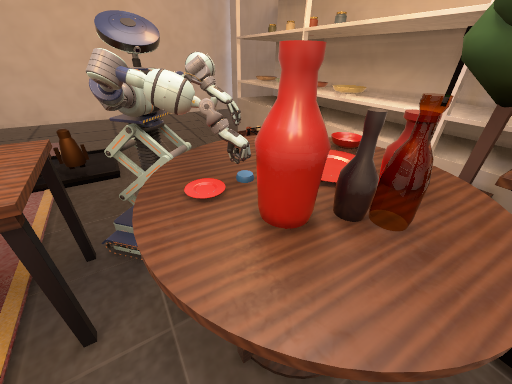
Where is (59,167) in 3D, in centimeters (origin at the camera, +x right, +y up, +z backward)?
(-229.0, 28.5, -260.8)

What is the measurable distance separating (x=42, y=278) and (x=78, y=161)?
7.167 ft

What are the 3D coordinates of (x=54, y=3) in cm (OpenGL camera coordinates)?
(-337.1, 315.4, -374.5)

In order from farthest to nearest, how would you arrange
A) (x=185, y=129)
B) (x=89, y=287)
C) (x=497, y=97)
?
(x=185, y=129) > (x=89, y=287) > (x=497, y=97)

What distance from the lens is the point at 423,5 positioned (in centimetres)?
207.2

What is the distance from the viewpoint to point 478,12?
1323mm

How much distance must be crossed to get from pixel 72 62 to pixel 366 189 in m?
5.686

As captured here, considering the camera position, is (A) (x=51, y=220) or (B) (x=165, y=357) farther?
(A) (x=51, y=220)

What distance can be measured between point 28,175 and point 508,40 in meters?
1.908

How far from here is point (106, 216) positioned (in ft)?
6.277

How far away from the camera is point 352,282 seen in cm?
46.9

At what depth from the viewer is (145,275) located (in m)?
1.406

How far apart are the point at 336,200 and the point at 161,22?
5.698 m

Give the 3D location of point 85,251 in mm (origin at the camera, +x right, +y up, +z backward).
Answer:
(-1104, -385, -1450)

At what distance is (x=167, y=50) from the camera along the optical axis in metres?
4.851

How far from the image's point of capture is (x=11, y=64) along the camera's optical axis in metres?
3.793

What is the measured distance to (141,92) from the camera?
3.453 feet

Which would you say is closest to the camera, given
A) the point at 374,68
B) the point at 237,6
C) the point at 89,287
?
the point at 89,287

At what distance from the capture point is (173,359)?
101.8 centimetres

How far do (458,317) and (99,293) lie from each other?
5.220 ft

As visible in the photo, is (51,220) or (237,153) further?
(51,220)

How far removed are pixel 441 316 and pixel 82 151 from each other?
127.39 inches

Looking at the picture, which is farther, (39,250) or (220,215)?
(39,250)
